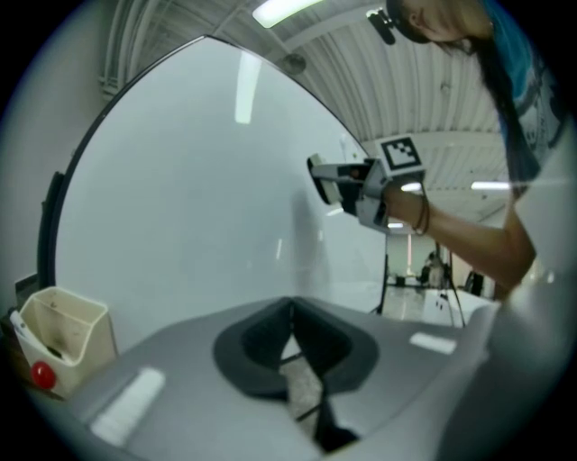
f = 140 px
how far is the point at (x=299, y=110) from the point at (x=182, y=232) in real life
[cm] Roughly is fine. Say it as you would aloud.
Forty-eight centimetres
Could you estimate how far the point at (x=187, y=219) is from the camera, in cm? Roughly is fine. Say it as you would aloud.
Eighteen centimetres
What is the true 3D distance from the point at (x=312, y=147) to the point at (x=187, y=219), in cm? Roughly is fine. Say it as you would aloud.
Thirty-eight centimetres
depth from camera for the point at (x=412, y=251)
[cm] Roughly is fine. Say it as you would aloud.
Four hundred fifty-four centimetres
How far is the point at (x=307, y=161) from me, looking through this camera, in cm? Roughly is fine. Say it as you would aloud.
Twenty-seven centimetres
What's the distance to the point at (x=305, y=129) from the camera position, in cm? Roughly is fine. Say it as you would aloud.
Thirty-six centimetres
